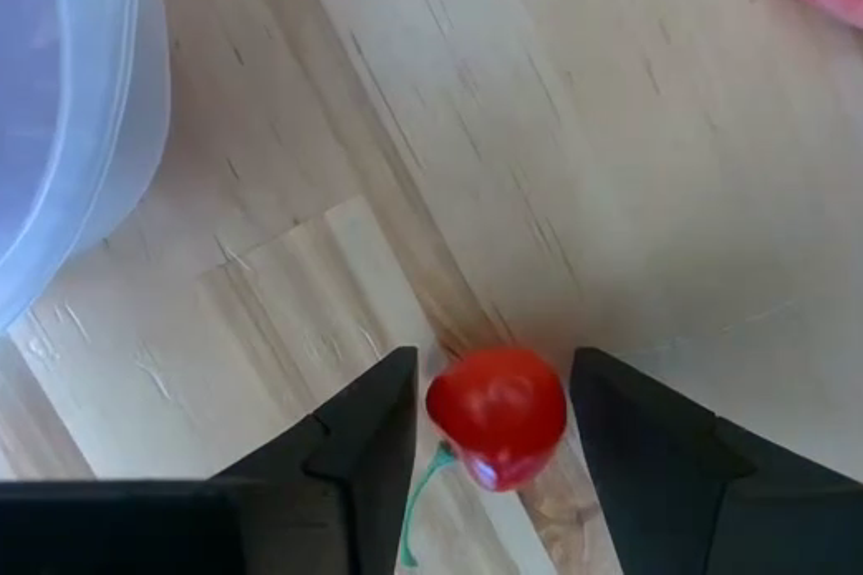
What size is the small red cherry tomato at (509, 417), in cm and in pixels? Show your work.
True size: about 2.5 cm
Edge pixels: (464, 353), (545, 467)
Apparent size = sqrt((545 - 464)^2 + (467 - 353)^2) = 140 px
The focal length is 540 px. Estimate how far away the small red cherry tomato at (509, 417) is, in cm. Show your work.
Distance from the camera = focal length * true size / apparent size = 540 * 2.5 / 140 = 9.6 cm
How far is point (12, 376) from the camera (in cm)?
11.9
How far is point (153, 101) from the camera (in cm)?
10.2
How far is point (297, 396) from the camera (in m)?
0.114
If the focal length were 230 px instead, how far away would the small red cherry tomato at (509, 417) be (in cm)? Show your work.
Distance from the camera = focal length * true size / apparent size = 230 * 2.5 / 140 = 4.1 cm
